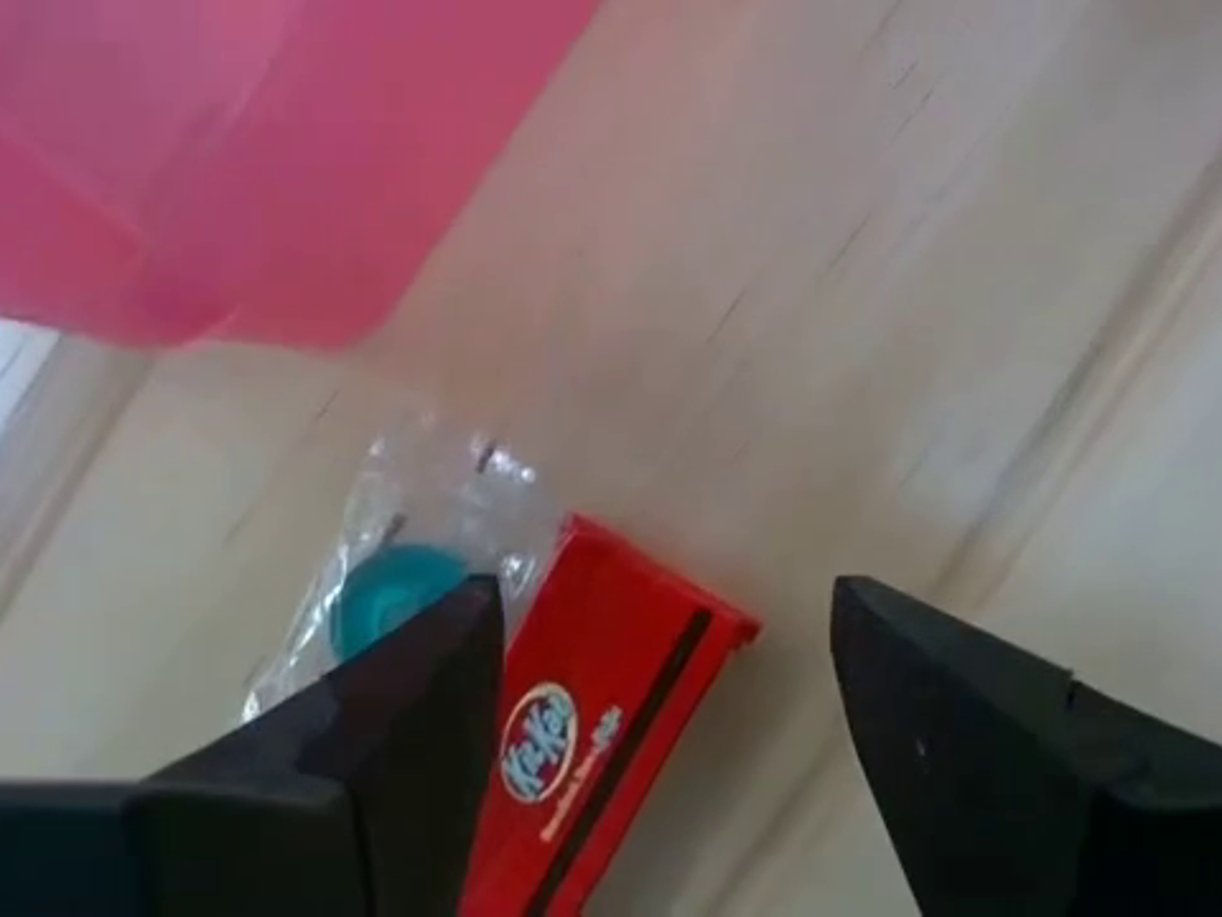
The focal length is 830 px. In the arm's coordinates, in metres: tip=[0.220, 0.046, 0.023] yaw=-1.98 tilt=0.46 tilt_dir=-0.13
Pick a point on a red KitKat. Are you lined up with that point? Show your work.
Red KitKat: at (602, 714)
Spot straight below the gripper: (679, 597)
Error right in the image ≈ -0.014 m
Error up in the image ≈ -0.019 m
Image right, in the arm's axes = (cos(yaw), sin(yaw)) = (cos(-1.98), sin(-1.98)) = (-0.398, -0.917)
Image up, in the arm's axes = (-sin(yaw), cos(yaw)) = (0.917, -0.398)
Move = error right * image right + error up * image up = -0.014 * (-0.398, -0.917) + (-0.019) * (0.917, -0.398) = (-0.012, 0.020) m
Target = tip + move = (0.220, 0.046) + (-0.012, 0.020) = (0.208, 0.066) m
Distance to move = sqrt((-0.012)^2 + 0.020^2) = 0.023 m
Lined up (within 0.02 m)? 0.023 >= 0.02, so no
